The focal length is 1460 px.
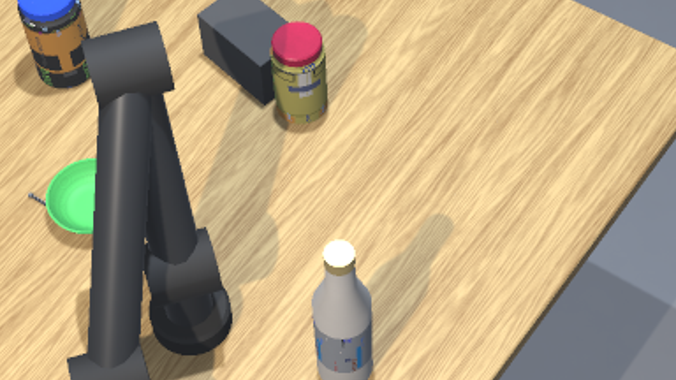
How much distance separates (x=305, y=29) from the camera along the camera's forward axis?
1.689 meters

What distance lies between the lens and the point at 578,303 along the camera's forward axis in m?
2.415

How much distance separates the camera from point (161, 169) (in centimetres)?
143.2

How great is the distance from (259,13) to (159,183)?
0.396 meters

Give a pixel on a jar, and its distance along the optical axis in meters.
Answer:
(300,73), 1.680 meters

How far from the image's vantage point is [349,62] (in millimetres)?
1817

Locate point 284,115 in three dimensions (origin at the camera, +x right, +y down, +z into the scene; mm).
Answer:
(-64, -89, 1757)

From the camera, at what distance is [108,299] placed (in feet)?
4.627

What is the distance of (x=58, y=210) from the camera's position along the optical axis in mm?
1694

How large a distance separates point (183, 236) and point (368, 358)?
23.6 cm

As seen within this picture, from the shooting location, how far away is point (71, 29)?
1.727 m

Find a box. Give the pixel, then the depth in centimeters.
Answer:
(242, 39), 174.5 centimeters

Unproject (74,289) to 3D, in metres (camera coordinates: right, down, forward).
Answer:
(-0.299, 0.113, 1.646)

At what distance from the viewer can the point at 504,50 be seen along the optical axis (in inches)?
71.63
